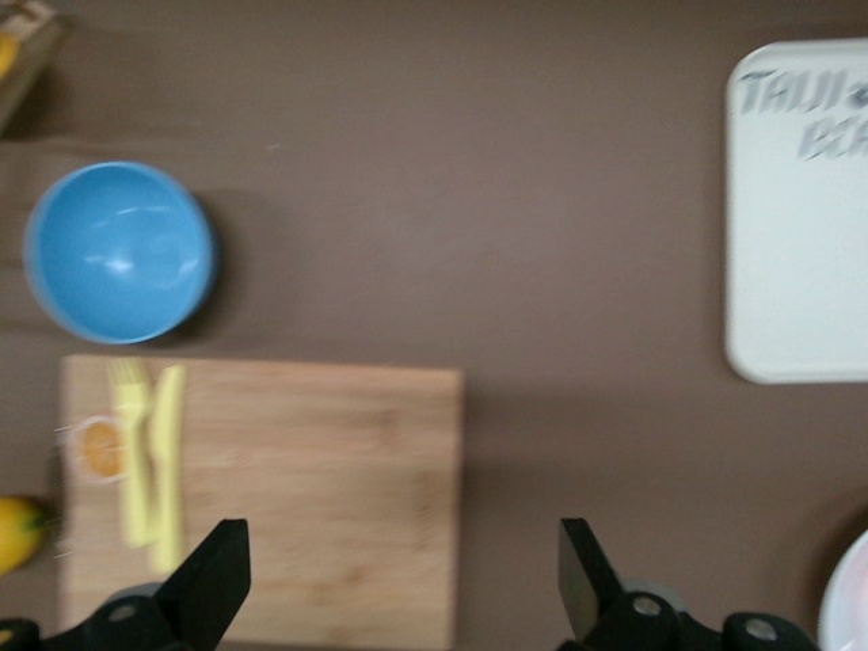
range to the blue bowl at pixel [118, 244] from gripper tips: 388mm
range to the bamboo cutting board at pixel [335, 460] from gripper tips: 279mm
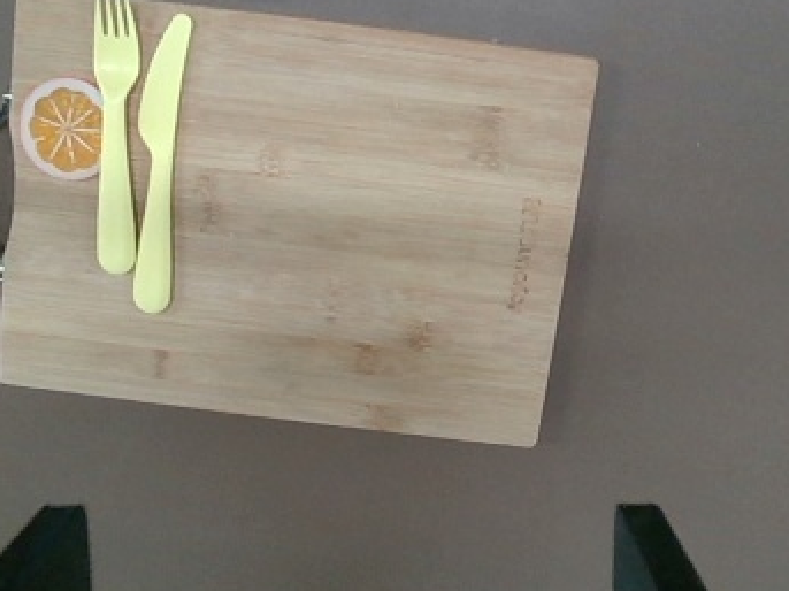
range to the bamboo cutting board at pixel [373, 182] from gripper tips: 355mm
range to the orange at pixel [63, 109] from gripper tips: 400mm
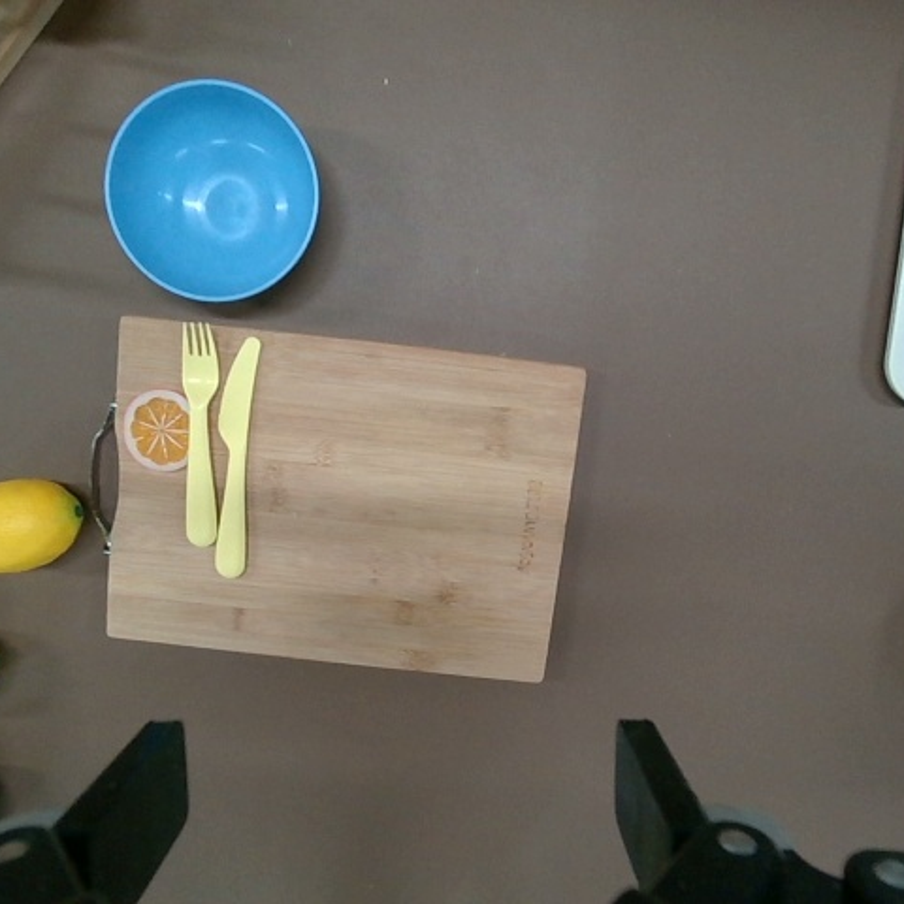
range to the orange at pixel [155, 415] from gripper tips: 412mm
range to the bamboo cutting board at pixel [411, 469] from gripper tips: 363mm
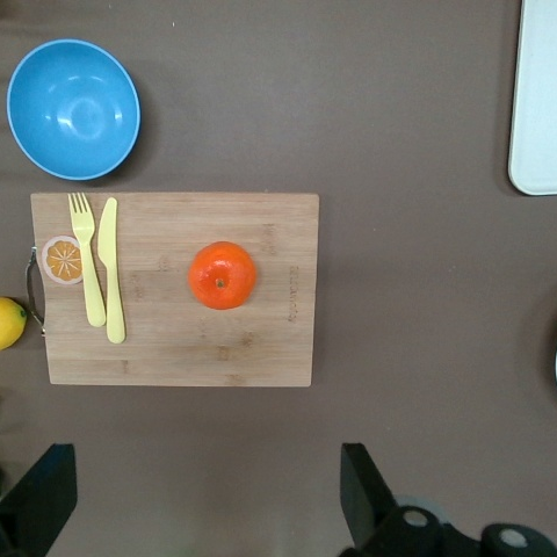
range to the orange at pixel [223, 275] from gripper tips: 316mm
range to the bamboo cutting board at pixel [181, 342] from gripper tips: 391mm
